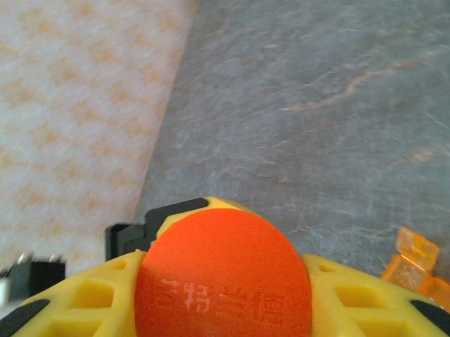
**Question:** Am I, at my fingertips, closer than 4.5 cm to the cap @ <223, 274>? (yes/no)
**Answer:** yes

